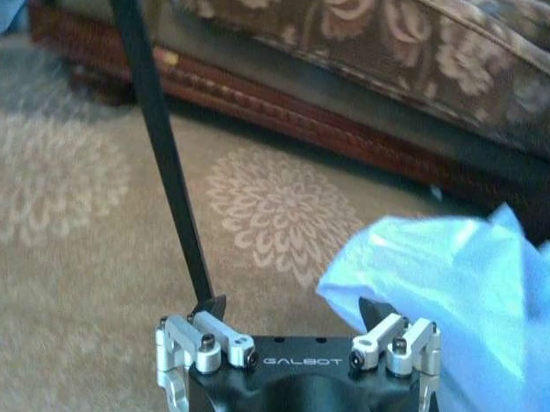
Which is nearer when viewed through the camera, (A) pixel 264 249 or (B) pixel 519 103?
(A) pixel 264 249

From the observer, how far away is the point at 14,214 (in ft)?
1.568

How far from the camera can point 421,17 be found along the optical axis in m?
0.692

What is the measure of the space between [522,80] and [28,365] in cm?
115.9

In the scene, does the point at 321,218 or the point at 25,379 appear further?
the point at 321,218

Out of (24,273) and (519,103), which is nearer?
(24,273)

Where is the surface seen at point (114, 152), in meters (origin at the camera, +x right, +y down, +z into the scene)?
(-0.372, -0.094, 0.667)

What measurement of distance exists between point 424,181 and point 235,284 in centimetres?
74.7

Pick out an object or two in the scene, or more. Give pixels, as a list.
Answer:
- garbage bag (455, 287)

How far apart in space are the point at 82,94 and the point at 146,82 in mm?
687

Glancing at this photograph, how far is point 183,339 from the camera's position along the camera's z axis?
0.450 ft

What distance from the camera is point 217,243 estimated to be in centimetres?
58.3

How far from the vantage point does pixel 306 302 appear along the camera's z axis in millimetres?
562

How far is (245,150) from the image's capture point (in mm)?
848

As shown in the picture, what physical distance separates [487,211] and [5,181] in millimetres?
1451

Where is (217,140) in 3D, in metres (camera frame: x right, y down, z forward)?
(-0.167, -0.142, 0.830)

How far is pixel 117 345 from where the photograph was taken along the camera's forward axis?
1.306ft

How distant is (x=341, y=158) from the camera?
1.036 m
